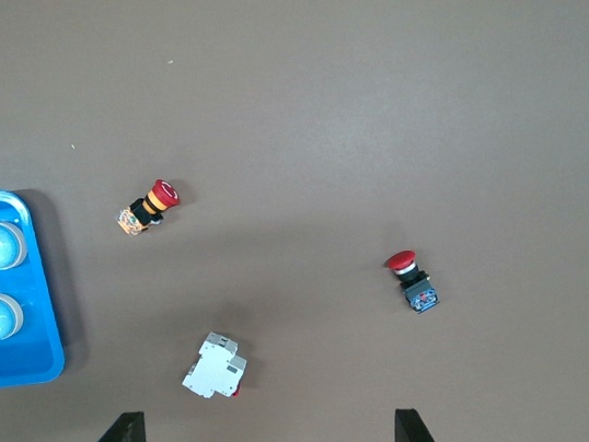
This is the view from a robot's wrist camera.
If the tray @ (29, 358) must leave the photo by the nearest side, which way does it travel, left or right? left
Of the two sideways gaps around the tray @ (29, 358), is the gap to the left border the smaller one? yes
